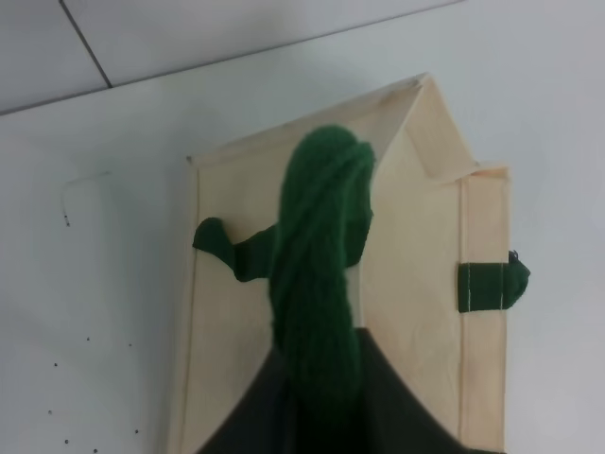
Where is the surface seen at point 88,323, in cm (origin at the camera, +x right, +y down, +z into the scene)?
(-17.8, 7.6, 46.9)

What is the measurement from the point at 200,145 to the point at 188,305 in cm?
14.1

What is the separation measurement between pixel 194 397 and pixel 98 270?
0.133m

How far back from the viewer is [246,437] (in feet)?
0.267

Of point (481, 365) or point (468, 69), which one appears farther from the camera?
point (468, 69)

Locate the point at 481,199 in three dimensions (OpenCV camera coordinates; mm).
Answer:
(143, -26, 474)

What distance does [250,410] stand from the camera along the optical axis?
89 millimetres

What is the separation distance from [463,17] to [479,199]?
187 millimetres

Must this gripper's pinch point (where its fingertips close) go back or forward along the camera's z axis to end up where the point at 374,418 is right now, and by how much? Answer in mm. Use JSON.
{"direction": "back", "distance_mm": 37}

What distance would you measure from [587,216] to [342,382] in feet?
1.566

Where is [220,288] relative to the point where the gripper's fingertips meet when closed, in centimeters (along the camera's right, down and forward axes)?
(-7.2, 1.5, 32.9)

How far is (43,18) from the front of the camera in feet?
1.371

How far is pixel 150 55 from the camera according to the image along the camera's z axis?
0.491 metres

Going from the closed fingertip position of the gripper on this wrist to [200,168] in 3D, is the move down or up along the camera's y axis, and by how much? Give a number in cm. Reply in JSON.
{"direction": "up", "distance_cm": 8.3}

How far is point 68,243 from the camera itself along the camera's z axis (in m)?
0.482

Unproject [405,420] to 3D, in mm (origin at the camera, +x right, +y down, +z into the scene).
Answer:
(14, 28, 86)

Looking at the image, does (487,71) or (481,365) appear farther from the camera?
(487,71)

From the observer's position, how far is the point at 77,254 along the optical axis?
480mm

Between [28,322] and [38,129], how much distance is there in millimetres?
165

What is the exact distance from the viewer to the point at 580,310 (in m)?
0.487

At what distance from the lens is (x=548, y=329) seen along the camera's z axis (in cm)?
48.3

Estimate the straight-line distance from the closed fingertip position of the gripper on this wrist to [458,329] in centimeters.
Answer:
35.1

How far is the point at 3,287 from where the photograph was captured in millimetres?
472

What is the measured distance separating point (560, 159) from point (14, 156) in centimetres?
47.6
